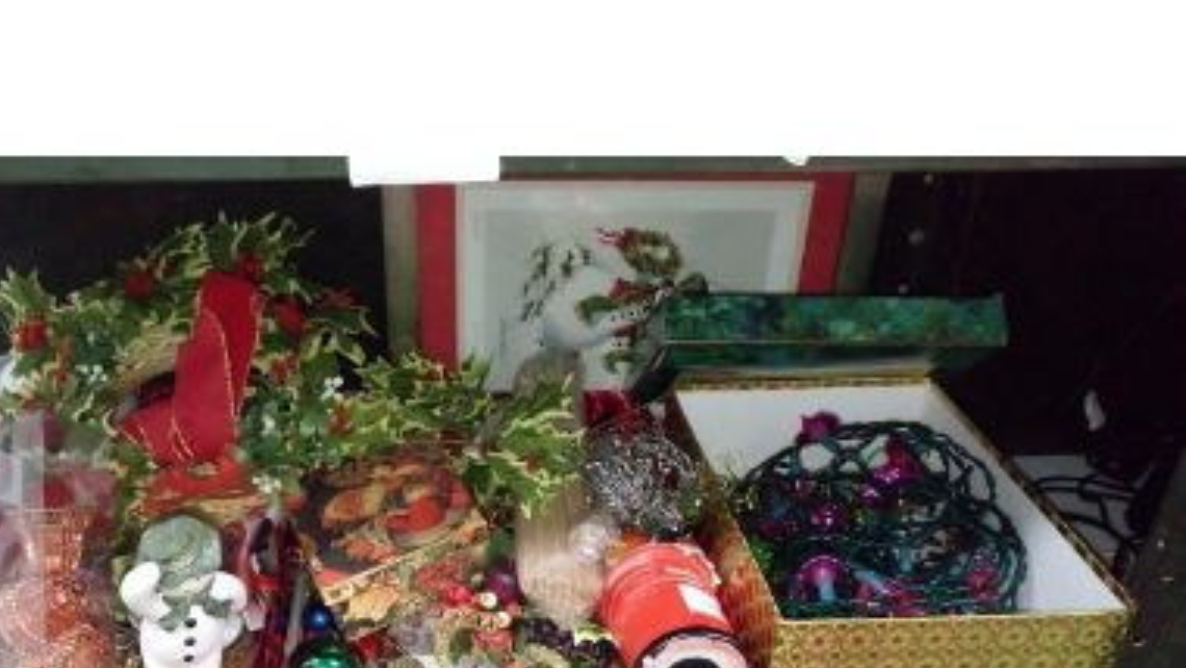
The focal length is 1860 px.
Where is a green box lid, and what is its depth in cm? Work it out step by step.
Location: (809, 332)
Endpoints: (638, 344), (1006, 323)
Apparent size = sqrt((1006 - 638)^2 + (344 - 323)^2) = 369 px
Actual size ≈ 24.1 cm
Distance from the camera = focal length * actual size / apparent size = 1860 * 24.1 / 369 = 121.5 cm
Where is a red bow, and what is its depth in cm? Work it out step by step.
Location: (204, 385)
Endpoints: (170, 485), (238, 279)
Apparent size = sqrt((238 - 170)^2 + (485 - 279)^2) = 217 px
Actual size ≈ 13.3 cm
Distance from the camera = focal length * actual size / apparent size = 1860 * 13.3 / 217 = 114.0 cm
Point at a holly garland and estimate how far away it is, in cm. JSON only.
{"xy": [285, 373], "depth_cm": 115.1}
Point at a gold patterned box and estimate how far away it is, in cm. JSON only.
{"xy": [906, 663], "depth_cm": 108.1}
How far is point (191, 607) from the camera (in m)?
1.069
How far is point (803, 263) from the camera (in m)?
1.311
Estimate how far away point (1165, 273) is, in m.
1.320
